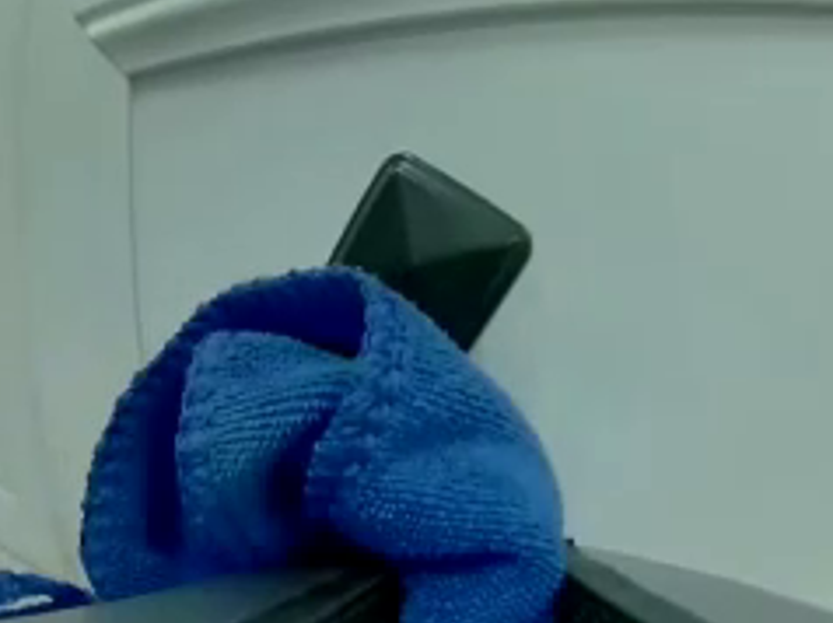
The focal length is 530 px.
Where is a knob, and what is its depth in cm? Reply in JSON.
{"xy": [425, 239], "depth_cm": 8.7}
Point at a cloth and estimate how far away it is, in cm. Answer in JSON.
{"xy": [351, 484], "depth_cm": 7.4}
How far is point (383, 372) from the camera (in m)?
0.077
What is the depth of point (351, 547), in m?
0.080
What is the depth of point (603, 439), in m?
0.103
